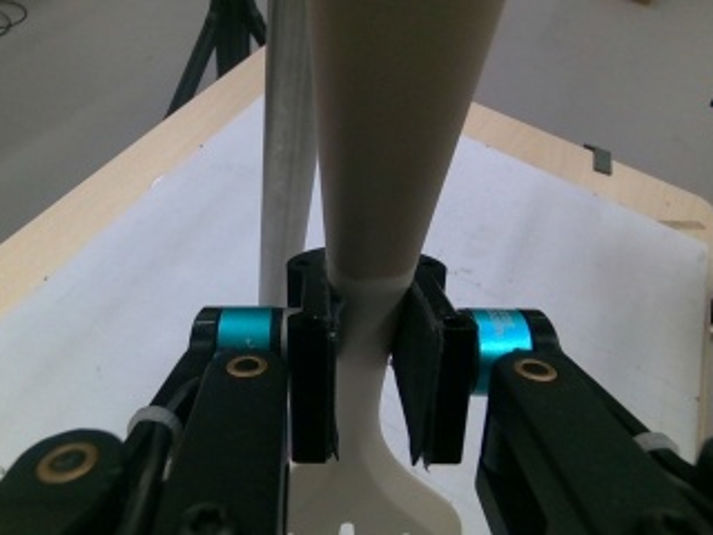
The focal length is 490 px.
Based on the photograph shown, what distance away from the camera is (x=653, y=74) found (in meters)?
2.107

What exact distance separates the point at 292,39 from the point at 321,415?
9.0 cm

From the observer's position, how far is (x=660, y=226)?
54.2cm

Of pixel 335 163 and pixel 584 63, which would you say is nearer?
pixel 335 163

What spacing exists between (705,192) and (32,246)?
194.0cm

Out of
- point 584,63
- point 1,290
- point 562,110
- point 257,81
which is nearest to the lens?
point 1,290

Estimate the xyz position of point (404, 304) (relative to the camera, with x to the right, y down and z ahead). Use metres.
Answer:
(0.009, 0.007, 0.093)

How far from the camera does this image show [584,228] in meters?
0.518

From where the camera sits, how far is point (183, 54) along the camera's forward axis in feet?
5.452

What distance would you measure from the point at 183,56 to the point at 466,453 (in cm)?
170.7

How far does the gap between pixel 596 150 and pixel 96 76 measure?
153.0 centimetres

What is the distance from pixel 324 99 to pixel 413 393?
5.3 cm

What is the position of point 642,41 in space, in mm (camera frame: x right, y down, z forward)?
(1278, -1017, 2277)

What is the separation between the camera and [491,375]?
0.241ft

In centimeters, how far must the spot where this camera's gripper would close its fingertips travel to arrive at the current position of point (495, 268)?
37.1

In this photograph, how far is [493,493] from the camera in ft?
0.240

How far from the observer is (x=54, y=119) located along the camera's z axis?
136.9cm

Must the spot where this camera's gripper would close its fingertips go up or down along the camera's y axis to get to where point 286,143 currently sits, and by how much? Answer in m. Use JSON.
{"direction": "up", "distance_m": 0.046}

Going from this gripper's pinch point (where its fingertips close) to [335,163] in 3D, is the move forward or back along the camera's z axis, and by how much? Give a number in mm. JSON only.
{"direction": "back", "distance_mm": 41}

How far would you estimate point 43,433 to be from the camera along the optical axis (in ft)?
1.006

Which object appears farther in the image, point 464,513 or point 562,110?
point 562,110

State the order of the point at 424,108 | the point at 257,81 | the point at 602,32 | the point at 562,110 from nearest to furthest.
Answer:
1. the point at 424,108
2. the point at 257,81
3. the point at 562,110
4. the point at 602,32

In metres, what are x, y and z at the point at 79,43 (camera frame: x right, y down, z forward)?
(-0.970, -0.784, 1.602)

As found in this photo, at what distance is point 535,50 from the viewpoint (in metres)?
2.086

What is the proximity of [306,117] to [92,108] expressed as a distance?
1.580 metres

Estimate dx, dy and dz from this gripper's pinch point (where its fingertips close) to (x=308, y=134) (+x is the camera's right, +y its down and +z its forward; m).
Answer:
(-0.015, -0.049, 0.036)
